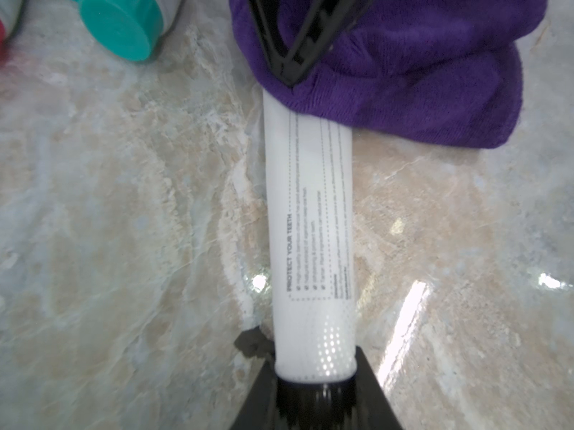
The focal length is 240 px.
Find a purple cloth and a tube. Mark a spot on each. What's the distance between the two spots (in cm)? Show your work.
Purple cloth: pixel (420, 75), depth ≈ 11.9 cm
Tube: pixel (308, 142), depth ≈ 11.0 cm
Offset in the image plane ≈ 6.4 cm
Depth offset = 11.9 - 11.0 = 0.9 cm
Straight-line distance = √(offset in the image plane² + depth offset²) = √(6.4² + 0.9²) = 6.5 cm
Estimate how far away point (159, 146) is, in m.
0.116
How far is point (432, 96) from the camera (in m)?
0.117
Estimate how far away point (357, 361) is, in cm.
8.4
